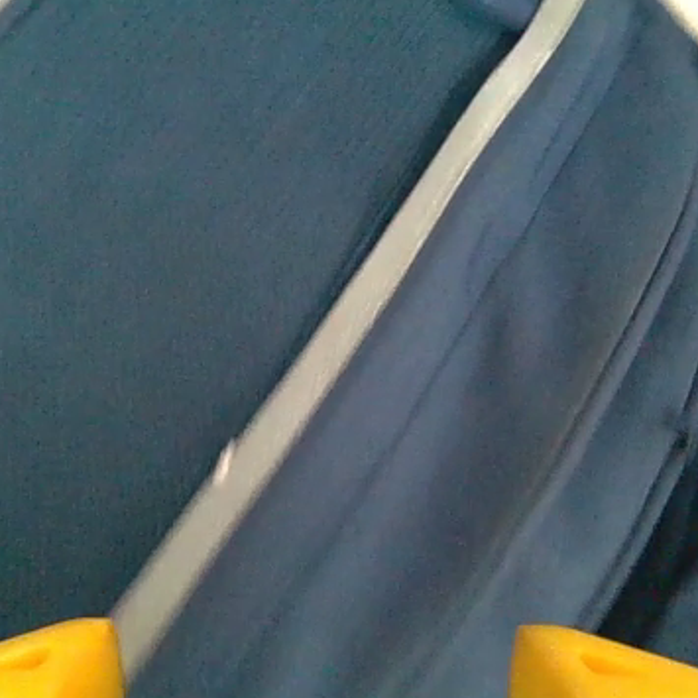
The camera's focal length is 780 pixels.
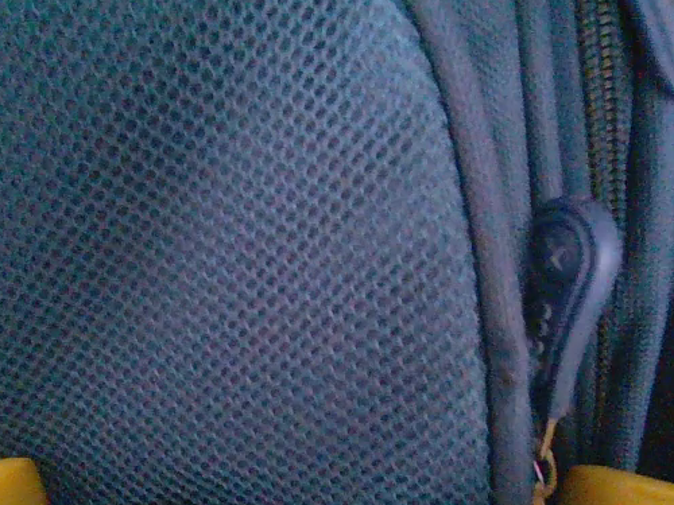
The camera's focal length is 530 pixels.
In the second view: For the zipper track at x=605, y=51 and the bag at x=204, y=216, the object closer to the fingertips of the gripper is the bag.
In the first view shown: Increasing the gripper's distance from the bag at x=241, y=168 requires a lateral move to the right.
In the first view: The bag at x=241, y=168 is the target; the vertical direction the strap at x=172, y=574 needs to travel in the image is up.
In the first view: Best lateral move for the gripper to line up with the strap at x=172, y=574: left.
